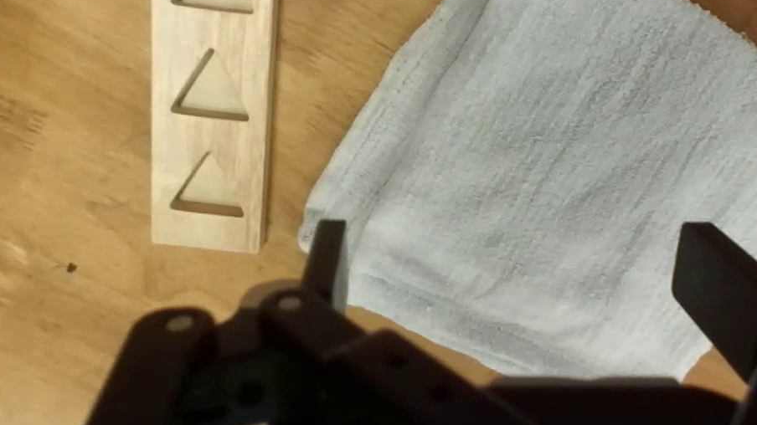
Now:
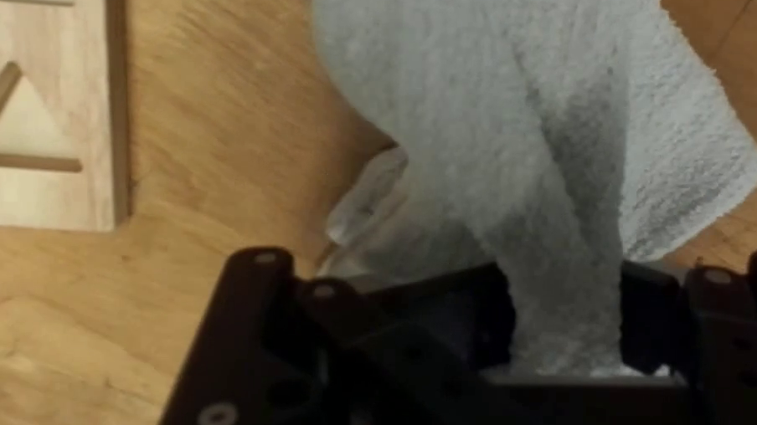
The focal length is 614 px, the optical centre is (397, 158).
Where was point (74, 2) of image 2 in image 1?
[247, 118]
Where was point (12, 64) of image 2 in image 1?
[208, 153]
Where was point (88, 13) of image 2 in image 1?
[256, 125]
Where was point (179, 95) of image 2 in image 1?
[302, 169]
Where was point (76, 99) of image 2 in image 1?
[244, 174]
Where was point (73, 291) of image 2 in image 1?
[225, 287]
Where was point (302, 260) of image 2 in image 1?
hidden
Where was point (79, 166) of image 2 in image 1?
[241, 213]
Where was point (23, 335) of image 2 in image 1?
hidden
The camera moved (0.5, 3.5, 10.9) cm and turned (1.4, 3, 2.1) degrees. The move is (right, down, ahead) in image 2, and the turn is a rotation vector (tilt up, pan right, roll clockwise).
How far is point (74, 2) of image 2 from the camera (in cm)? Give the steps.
Match in image 1: (247, 118)
Lens distortion: small
With the camera's turn undone = (247, 118) rotated by (-1.4, -3, -2.1) degrees = (212, 139)
Shift in x = 212 - 74 = 138 px
Pixels from centre = 212 - 397 = -185 px
Depth = (focal length · move right - pixels from centre · move ahead) / shift = (614 · 0.5 - (-185) · 10.9) / 138 = (307 - (-2016.5)) / 138 = 2323.5 / 138 = 16.8 cm
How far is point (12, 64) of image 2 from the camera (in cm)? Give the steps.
Match in image 1: (208, 153)
Lens distortion: small
With the camera's turn undone = (208, 153) rotated by (-1.4, -3, -2.1) degrees = (172, 176)
Shift in x = 172 - 12 = 160 px
Pixels from centre = 172 - 397 = -225 px
Depth = (focal length · move right - pixels from centre · move ahead) / shift = (614 · 0.5 - (-225) · 10.9) / 160 = (307 - (-2452.5)) / 160 = 2759.5 / 160 = 17.2 cm
